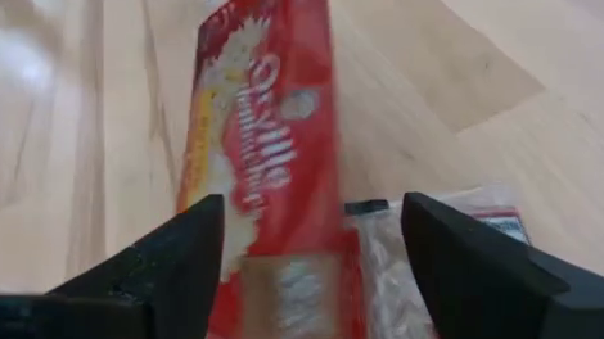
Looking down the gripper's axis, the fingertips are behind the popcorn bag at 260,154 by 3 centimeters.
To grasp the popcorn bag at 260,154, the jaws have to slide left.
